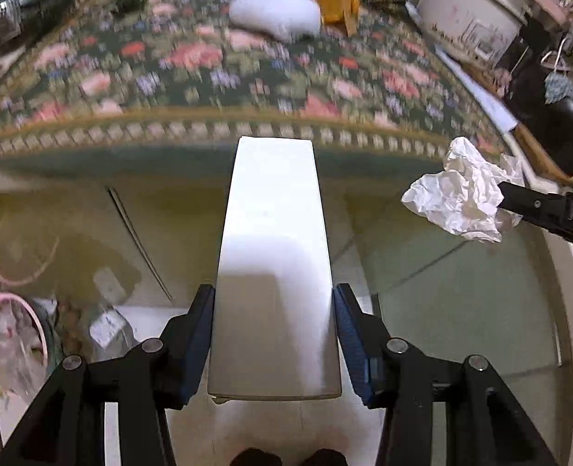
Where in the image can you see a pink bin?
(12,338)

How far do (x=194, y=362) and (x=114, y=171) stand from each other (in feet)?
0.550

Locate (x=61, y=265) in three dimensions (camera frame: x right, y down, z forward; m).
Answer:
(-0.433, 0.069, 0.421)

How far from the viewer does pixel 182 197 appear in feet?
0.918

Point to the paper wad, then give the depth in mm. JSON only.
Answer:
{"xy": [464, 190], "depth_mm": 151}

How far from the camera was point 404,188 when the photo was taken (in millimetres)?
256

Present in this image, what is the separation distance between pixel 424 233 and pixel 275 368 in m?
0.457

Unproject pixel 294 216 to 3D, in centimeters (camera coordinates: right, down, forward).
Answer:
(0.4, -0.9, 14.6)

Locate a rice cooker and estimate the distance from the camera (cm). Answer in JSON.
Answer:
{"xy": [469, 15], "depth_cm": 35.4}

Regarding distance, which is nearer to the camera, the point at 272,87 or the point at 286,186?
the point at 286,186

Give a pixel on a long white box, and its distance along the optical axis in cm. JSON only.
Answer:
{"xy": [275, 255], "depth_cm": 13.0}

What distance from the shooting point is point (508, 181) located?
150 millimetres

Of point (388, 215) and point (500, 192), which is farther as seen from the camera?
point (388, 215)

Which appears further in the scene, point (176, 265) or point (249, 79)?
point (176, 265)

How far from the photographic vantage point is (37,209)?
24.8cm

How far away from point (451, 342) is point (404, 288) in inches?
9.86

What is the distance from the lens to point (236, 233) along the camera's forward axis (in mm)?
135

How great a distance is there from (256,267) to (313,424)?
898 mm

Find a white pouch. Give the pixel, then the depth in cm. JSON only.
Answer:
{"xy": [275, 15], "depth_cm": 25.9}

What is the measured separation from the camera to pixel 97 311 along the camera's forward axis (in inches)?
28.05

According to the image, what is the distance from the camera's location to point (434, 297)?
0.681 metres

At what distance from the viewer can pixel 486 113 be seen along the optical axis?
37.6 cm
